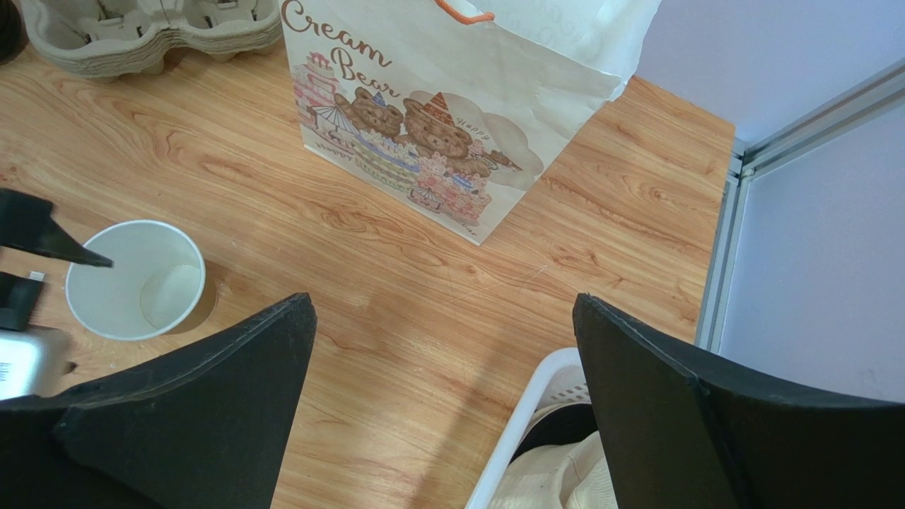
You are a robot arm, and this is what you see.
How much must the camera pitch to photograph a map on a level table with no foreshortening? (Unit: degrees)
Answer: 20
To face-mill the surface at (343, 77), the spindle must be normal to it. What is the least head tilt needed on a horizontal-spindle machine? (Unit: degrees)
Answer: 2
